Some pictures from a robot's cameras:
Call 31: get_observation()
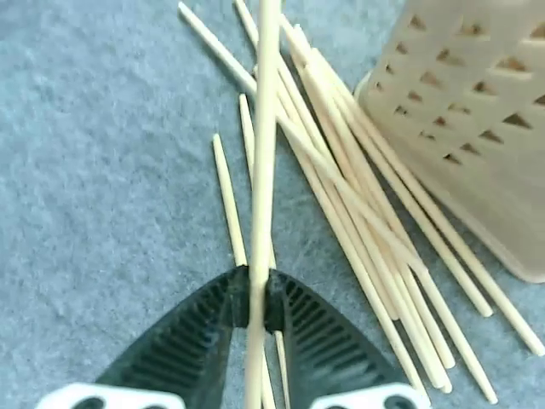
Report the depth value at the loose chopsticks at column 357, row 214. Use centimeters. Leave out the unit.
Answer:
19.9
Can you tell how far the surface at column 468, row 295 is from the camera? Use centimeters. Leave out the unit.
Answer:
19.8
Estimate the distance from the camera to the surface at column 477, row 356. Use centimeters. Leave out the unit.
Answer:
19.5
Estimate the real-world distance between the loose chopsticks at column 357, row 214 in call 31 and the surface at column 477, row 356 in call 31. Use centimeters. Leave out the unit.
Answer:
9.4
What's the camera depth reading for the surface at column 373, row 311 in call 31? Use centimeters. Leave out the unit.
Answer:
19.7
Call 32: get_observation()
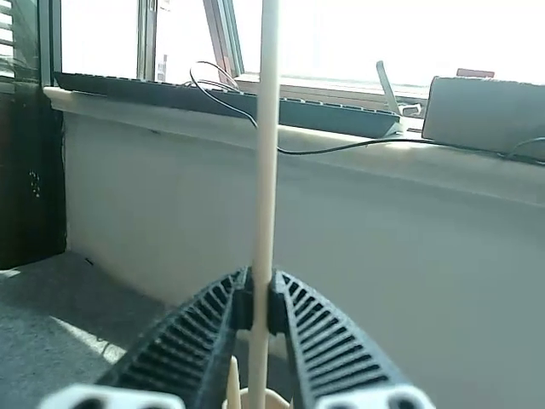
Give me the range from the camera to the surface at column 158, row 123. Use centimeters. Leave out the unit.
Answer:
47.2
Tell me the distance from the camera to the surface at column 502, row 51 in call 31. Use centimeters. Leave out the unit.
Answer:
11.0
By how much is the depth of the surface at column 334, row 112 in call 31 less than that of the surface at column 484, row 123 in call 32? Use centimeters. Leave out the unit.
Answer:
10.2
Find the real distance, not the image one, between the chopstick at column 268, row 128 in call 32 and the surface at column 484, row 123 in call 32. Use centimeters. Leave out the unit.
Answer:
25.0
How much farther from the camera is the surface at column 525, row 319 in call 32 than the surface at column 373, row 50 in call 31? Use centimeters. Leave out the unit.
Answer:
11.0
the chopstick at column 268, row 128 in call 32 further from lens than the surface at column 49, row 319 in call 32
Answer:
No
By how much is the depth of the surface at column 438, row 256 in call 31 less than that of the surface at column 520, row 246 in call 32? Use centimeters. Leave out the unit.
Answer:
12.1
